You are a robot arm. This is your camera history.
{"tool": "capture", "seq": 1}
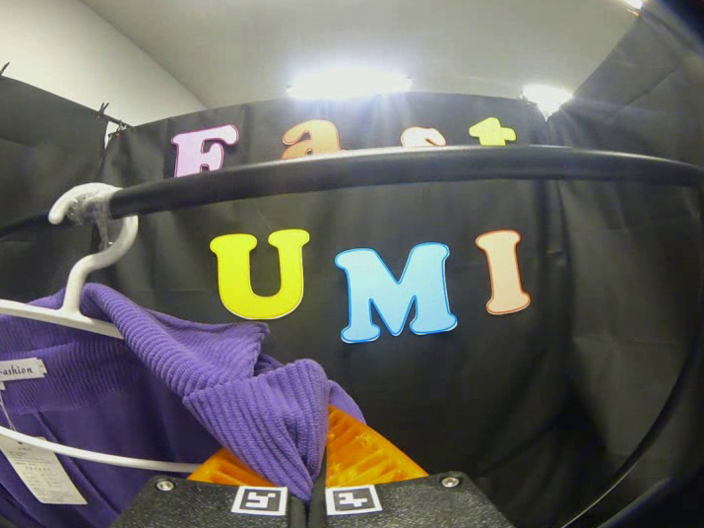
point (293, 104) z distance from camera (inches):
40.4
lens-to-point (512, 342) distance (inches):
36.1
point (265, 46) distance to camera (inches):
75.1
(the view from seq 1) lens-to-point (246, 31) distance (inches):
65.3
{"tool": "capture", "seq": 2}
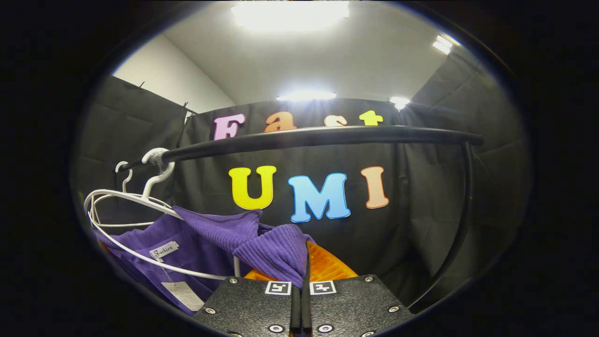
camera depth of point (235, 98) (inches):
99.2
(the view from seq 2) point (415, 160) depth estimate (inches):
29.8
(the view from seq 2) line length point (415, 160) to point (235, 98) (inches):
124.9
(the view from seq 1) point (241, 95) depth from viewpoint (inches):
101.5
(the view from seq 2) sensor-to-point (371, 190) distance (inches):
33.5
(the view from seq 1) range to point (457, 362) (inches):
35.7
